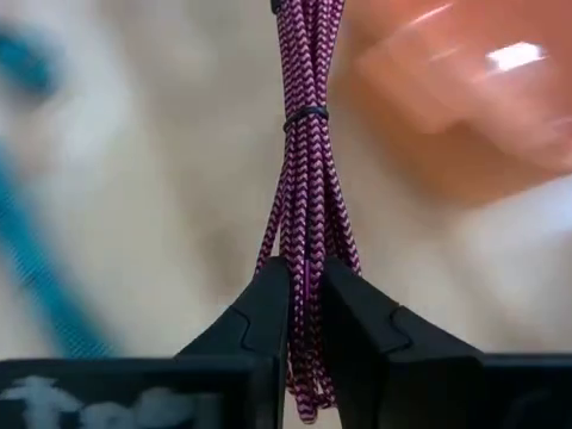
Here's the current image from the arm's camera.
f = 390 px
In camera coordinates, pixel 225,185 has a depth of 20.5 centimetres.
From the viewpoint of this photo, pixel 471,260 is 19.8 centimetres away.
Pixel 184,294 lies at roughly 18.3 centimetres from the camera.
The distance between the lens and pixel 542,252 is 20.2 centimetres.
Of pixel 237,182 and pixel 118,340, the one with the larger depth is pixel 237,182.
